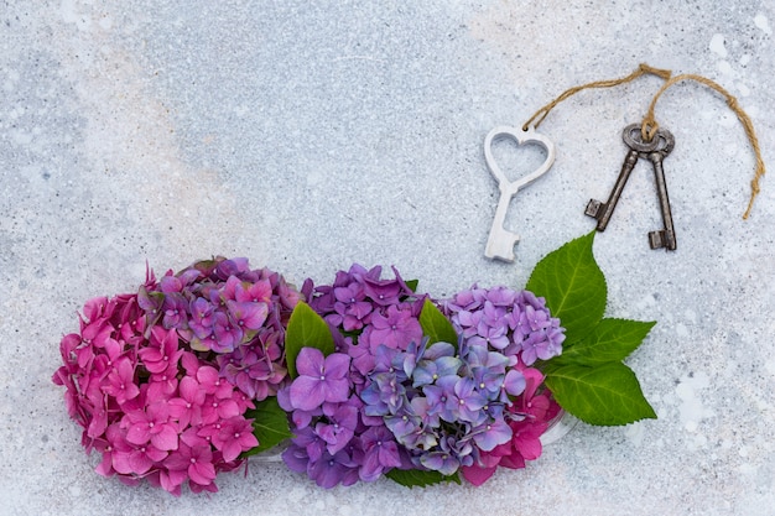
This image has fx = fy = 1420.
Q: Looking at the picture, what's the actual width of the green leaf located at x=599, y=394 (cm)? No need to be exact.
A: about 4 centimetres
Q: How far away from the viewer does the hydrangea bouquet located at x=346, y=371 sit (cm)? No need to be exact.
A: about 90 centimetres
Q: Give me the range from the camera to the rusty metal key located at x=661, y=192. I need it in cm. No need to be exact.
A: about 100 centimetres
